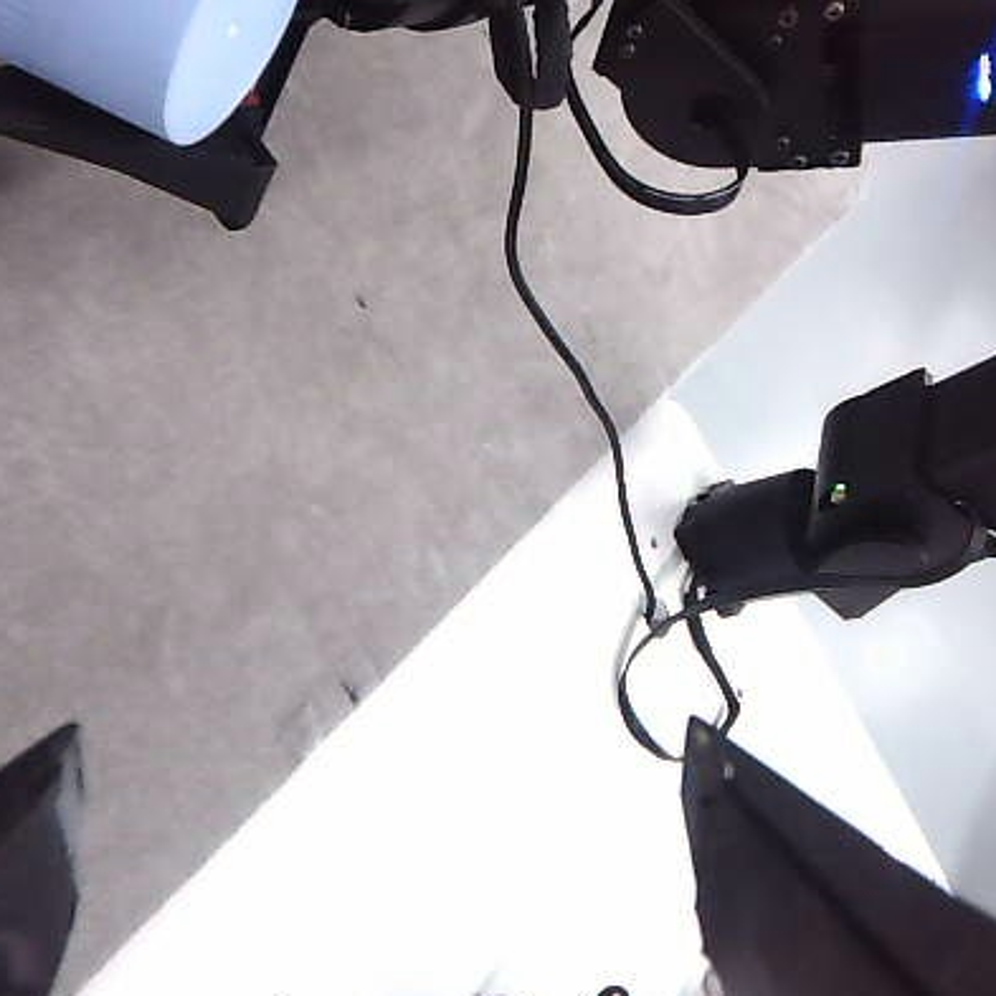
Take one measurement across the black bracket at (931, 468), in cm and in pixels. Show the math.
True span ≈ 8.6 cm
Opposite edges: (893, 381), (972, 563)
Span in the image = √((972 - 893)² + (563 - 381)²) = 198 px
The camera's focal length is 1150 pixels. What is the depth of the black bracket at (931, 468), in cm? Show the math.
Depth = focal length · true span / span in the image = 1150 · 8.6 / 198 = 49.9 cm
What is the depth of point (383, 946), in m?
0.418
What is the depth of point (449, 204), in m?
0.534
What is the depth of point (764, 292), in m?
0.693
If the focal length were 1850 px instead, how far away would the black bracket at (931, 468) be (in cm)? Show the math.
Depth = focal length · true span / span in the image = 1850 · 8.6 / 198 = 80.4 cm
